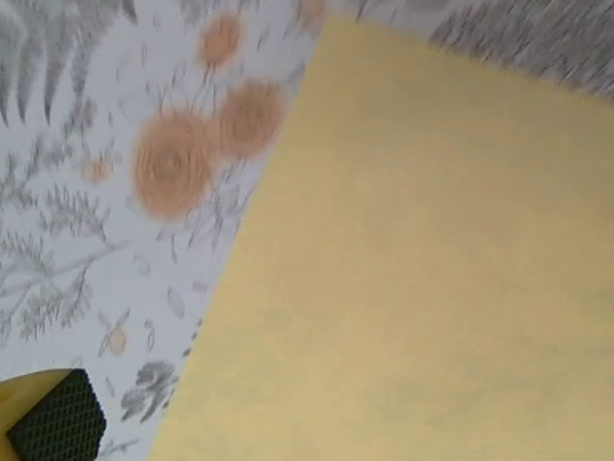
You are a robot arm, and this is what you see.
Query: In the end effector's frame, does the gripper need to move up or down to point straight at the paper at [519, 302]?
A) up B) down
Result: B) down
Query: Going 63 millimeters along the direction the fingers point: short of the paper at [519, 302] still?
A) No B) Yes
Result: B) Yes
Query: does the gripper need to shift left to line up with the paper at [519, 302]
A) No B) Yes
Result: A) No
